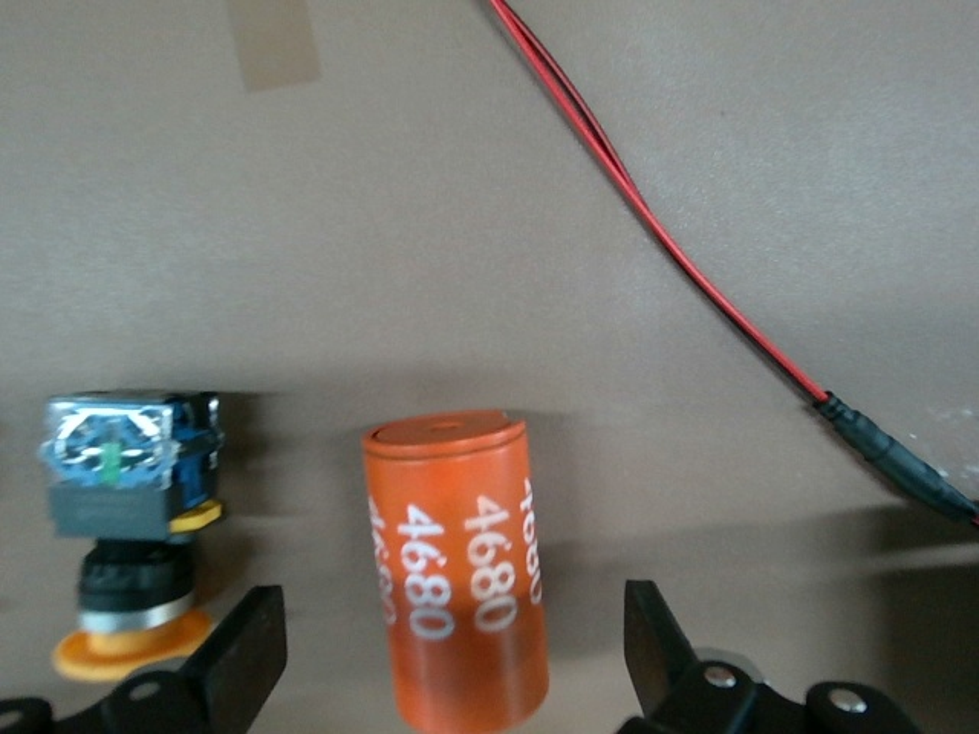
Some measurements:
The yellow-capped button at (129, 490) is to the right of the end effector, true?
nope
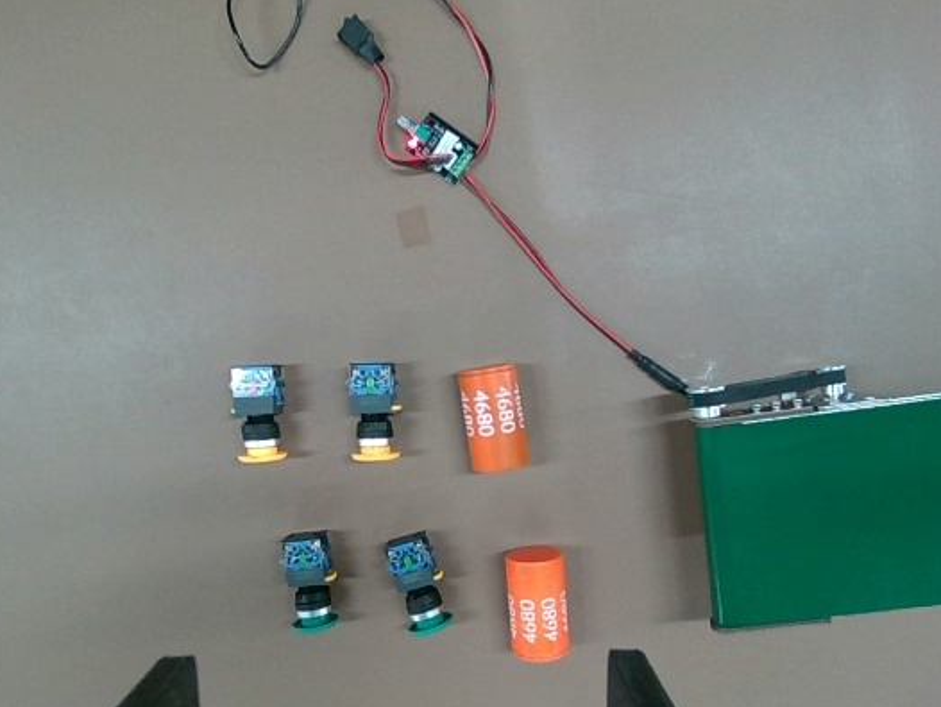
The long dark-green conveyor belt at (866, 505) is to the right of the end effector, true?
yep
